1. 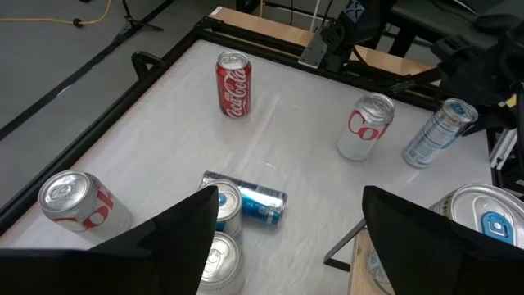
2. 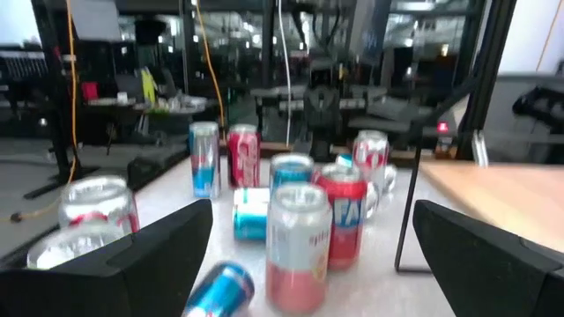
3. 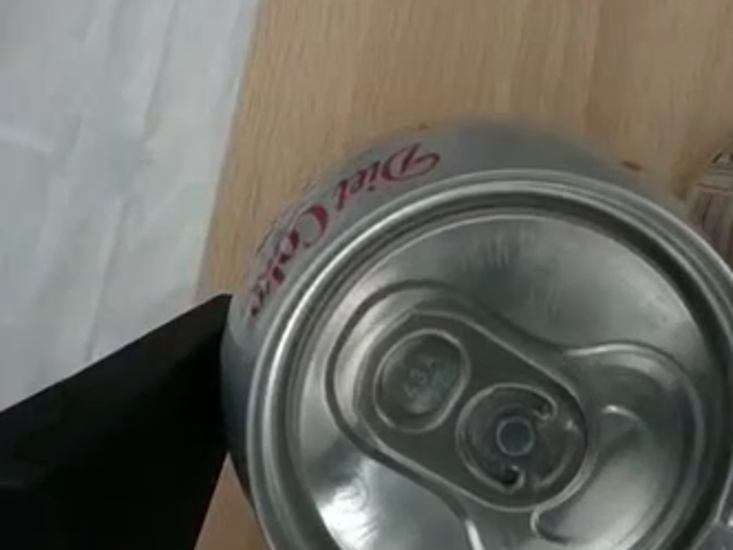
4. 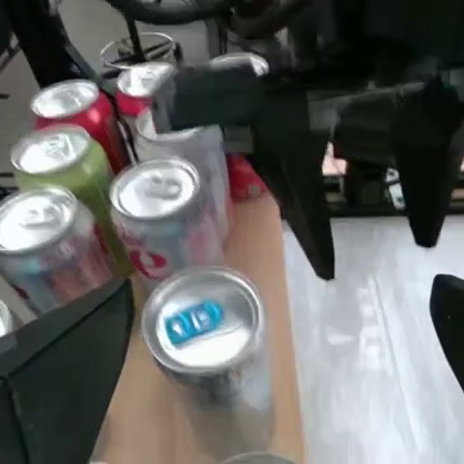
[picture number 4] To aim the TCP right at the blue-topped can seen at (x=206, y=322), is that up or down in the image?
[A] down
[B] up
A

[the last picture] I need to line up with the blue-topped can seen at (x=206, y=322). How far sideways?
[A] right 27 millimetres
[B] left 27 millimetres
B

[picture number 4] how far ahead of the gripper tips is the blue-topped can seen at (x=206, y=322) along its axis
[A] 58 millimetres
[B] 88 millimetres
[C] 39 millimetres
A

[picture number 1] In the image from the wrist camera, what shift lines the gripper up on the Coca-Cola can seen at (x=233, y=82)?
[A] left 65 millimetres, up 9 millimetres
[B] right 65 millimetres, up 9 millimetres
A

